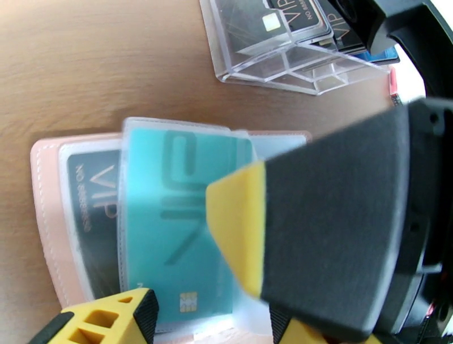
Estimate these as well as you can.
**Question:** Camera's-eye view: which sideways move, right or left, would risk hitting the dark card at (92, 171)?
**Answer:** left

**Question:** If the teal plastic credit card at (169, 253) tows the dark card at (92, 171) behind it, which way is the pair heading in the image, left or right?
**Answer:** right

